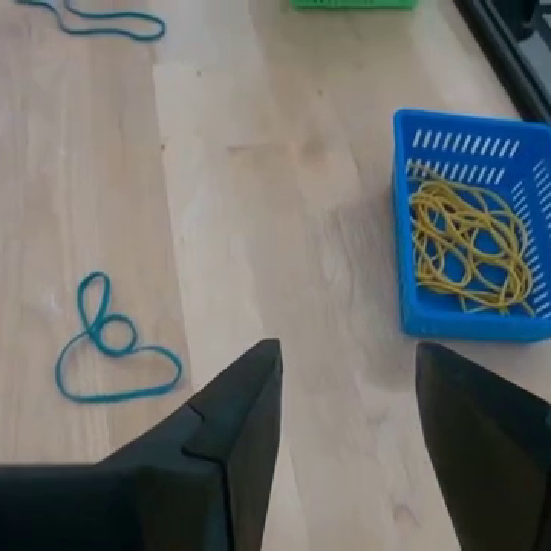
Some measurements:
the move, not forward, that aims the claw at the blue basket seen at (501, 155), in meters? 0.131 to the right, then 0.014 up
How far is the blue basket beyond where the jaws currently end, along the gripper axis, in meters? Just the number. 0.266
